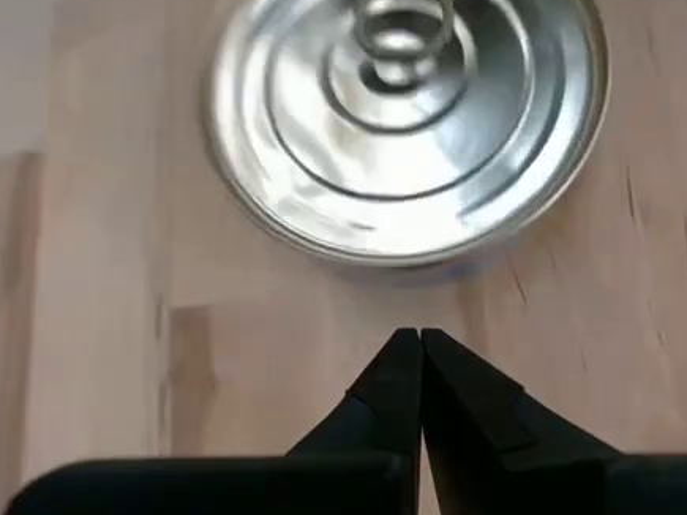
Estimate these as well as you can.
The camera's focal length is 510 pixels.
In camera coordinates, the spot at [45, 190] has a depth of 16.7 cm.
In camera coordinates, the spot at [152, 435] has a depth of 14.2 cm.
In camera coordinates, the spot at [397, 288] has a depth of 13.8 cm.
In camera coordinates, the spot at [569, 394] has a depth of 12.4 cm.
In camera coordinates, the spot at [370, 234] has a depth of 13.7 cm.
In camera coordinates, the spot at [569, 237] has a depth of 13.2 cm.
